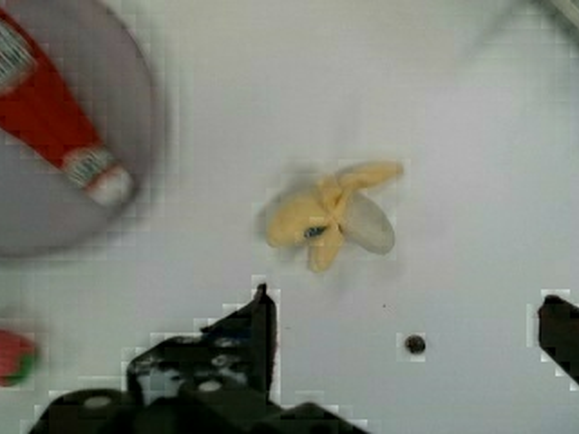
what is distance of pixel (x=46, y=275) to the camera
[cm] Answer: approximately 49.2 centimetres
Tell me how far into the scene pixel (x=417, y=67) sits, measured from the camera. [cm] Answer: approximately 50.5 centimetres
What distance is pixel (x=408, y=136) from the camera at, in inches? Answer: approximately 19.6 inches
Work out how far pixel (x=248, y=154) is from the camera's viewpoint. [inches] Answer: approximately 19.5 inches
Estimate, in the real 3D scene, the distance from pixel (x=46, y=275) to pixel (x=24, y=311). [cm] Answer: approximately 3.7 centimetres
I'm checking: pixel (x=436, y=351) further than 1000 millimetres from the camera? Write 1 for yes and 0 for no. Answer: 0
